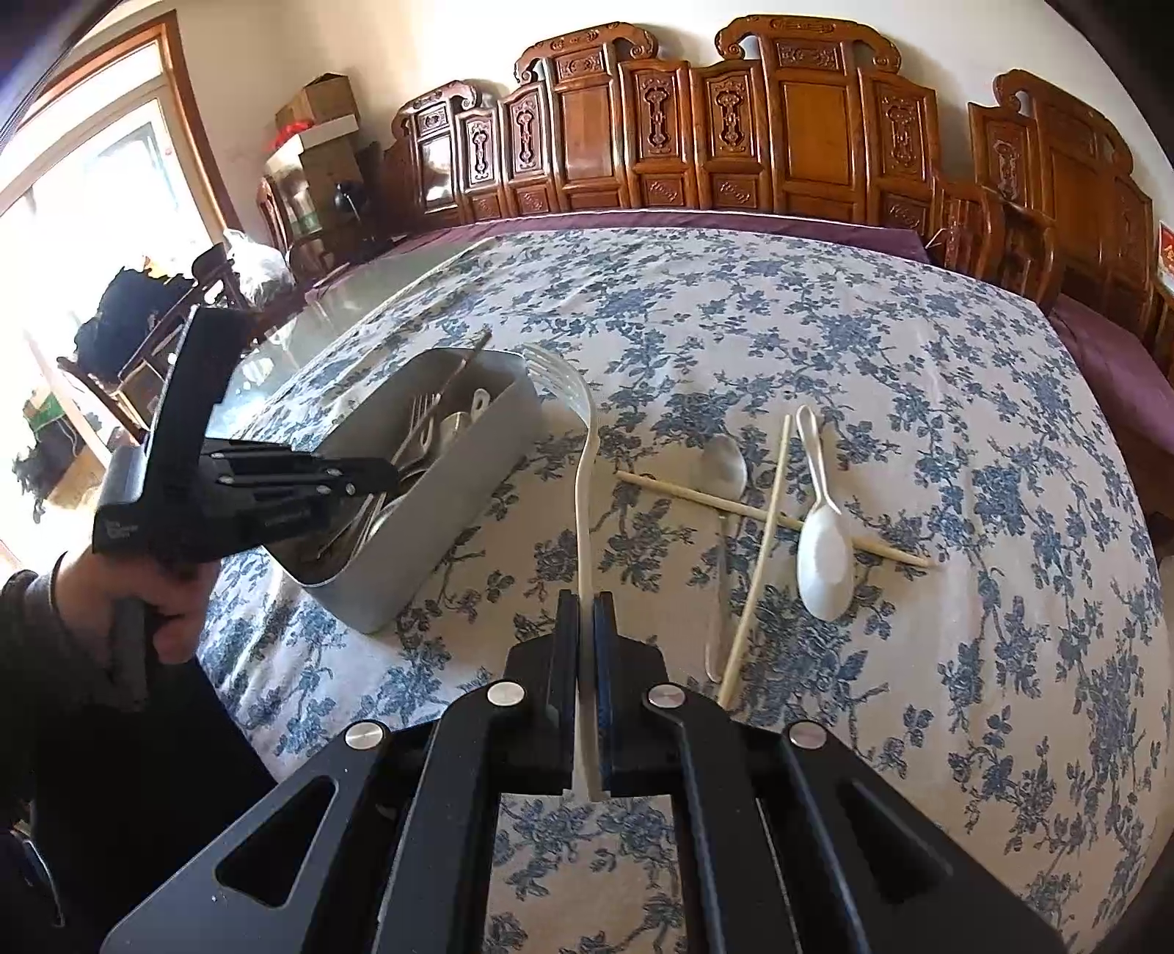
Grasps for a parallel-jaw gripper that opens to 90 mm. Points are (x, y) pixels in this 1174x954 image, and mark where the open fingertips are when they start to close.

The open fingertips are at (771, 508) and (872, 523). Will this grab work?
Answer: No

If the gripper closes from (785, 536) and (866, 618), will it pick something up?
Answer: No

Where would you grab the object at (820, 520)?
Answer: [[779, 545], [863, 549]]

